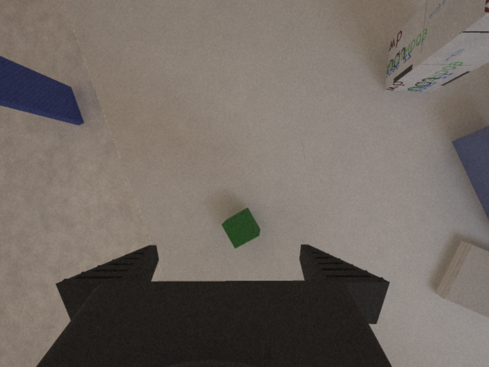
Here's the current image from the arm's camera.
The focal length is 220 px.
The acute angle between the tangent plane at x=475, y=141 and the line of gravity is 0 degrees.
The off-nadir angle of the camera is 7 degrees.
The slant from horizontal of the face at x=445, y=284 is 90 degrees.
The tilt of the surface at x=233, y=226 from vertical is 90 degrees.
